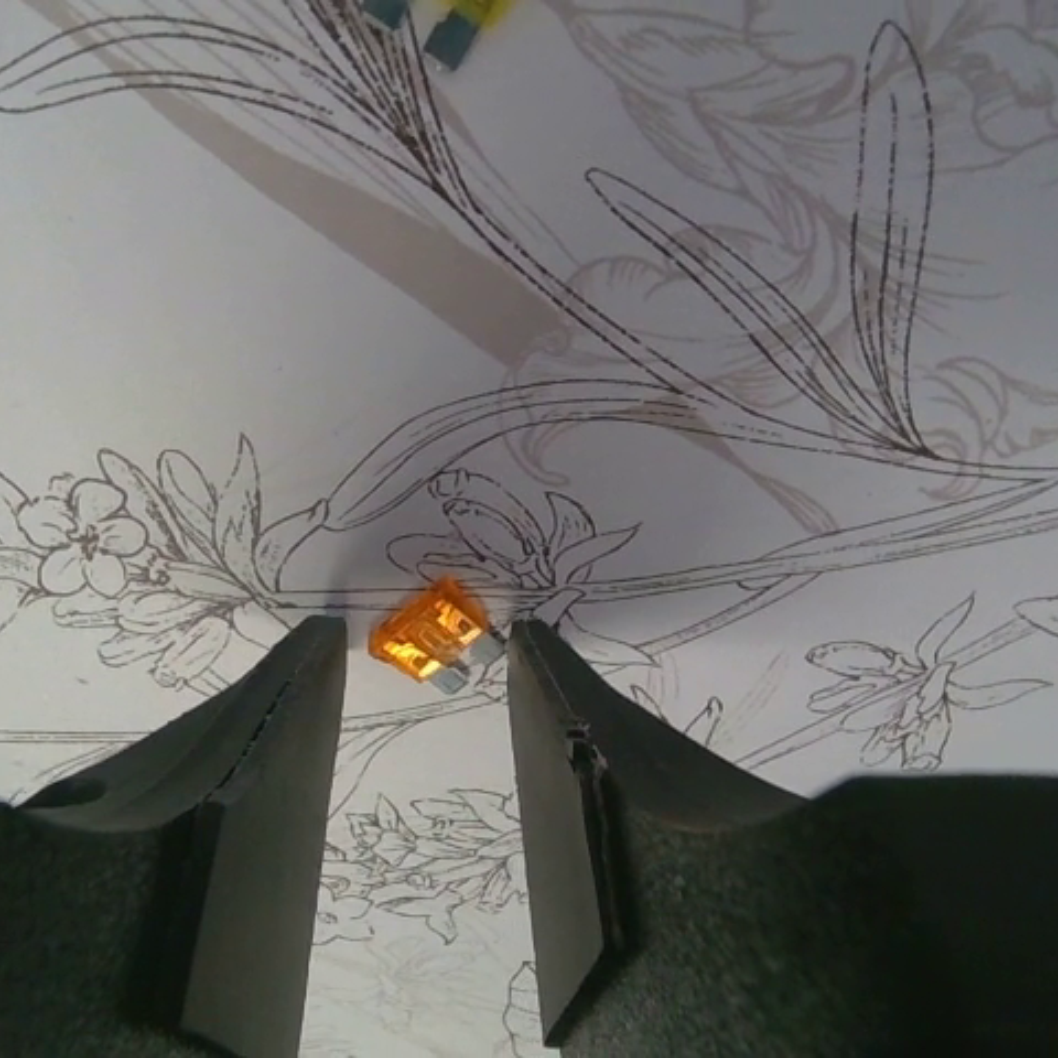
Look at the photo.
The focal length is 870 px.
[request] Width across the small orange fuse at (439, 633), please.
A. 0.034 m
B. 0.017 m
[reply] B.
